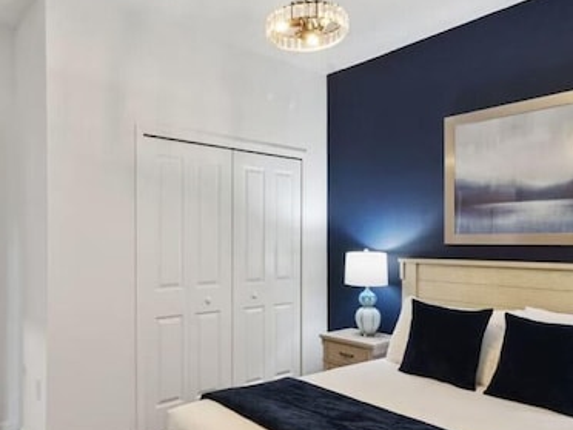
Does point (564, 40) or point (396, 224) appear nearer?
point (564, 40)

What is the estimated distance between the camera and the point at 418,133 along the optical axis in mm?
3777

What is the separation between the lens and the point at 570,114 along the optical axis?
300cm

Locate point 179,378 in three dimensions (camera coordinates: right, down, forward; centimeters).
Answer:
(-75, 114, 337)

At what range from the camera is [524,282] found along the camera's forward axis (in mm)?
3069

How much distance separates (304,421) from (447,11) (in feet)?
9.01

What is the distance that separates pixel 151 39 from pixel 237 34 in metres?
0.65

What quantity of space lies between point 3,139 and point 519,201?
11.1 feet

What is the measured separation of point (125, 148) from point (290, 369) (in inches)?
88.5

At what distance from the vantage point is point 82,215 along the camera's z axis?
9.59 ft

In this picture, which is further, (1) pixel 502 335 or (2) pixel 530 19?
(2) pixel 530 19

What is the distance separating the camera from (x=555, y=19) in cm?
311

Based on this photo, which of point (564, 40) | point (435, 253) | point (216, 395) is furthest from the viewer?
point (435, 253)

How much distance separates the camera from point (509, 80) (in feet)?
10.8

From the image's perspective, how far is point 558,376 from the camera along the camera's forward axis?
2.29m

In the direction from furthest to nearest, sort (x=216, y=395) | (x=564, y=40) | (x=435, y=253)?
(x=435, y=253) → (x=564, y=40) → (x=216, y=395)

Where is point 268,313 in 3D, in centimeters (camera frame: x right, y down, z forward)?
(-15, 80, 398)

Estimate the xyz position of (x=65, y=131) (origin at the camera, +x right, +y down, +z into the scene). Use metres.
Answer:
(-1.32, -0.49, 2.89)

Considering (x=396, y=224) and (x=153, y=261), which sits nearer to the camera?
(x=153, y=261)

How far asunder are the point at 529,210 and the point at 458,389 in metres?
1.24

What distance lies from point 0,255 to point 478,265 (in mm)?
3165

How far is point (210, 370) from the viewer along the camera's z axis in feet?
11.7

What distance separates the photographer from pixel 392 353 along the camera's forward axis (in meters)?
3.10
